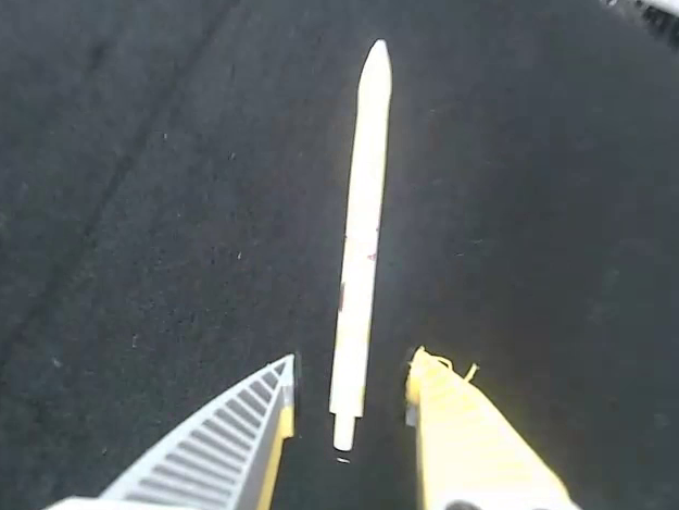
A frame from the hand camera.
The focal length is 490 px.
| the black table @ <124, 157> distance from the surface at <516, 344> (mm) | 152 |
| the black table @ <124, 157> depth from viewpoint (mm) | 153 |
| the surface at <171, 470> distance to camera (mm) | 85 |
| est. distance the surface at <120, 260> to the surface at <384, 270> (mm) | 87 |
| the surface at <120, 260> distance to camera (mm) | 153 |
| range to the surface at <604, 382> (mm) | 197 |
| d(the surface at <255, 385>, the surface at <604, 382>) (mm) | 150 |
